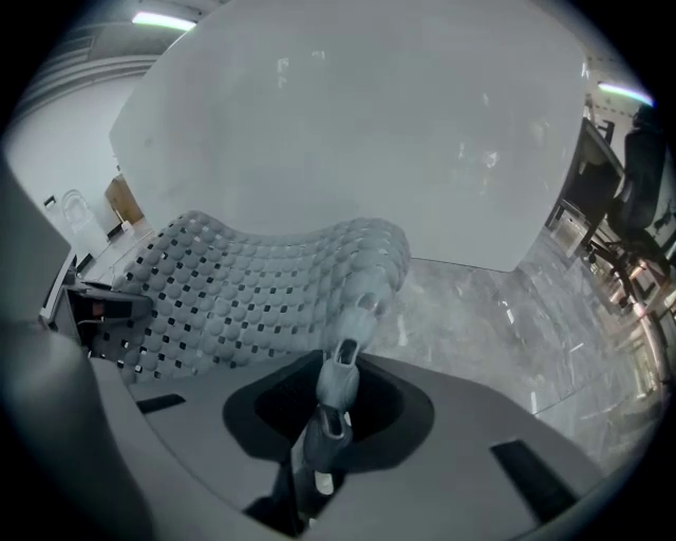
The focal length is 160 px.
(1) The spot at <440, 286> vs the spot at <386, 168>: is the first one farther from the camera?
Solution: Yes.
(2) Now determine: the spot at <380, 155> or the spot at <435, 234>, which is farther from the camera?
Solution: The spot at <435, 234>.
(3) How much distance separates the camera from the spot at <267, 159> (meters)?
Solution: Roughly 0.240 m.
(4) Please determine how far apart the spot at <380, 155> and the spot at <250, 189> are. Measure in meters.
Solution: Roughly 0.257 m.
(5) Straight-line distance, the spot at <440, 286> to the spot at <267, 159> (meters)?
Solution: Roughly 0.401 m.
